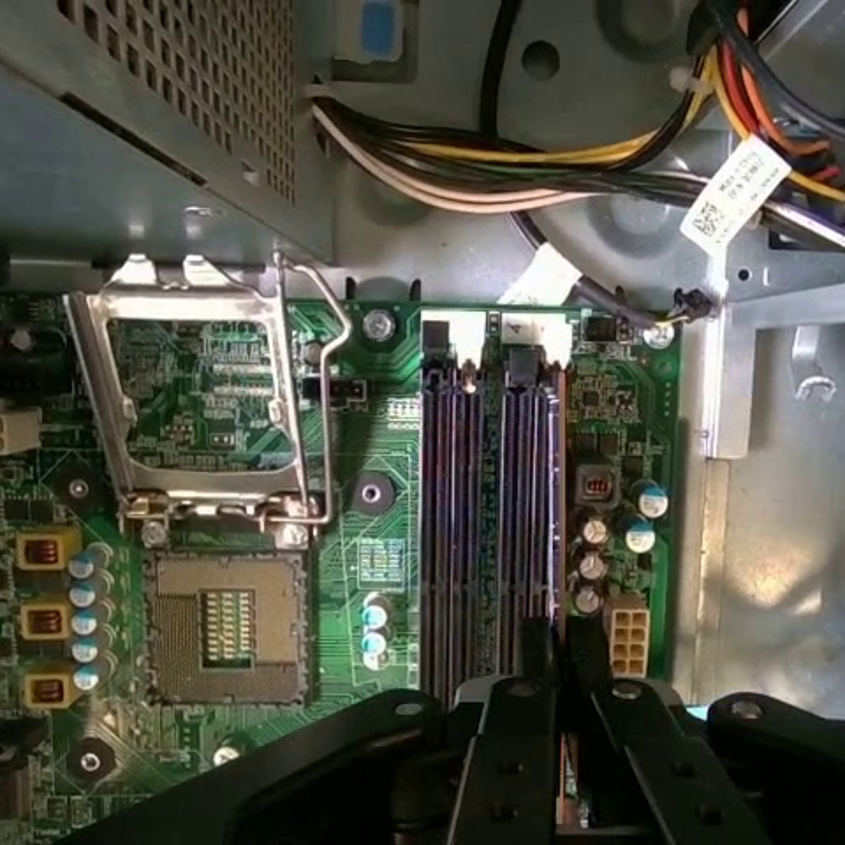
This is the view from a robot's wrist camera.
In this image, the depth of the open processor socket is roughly 7.2 inches.
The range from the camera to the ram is 6.9 inches.
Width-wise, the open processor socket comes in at 1.6 inches.
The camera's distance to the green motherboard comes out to 7.2 inches.
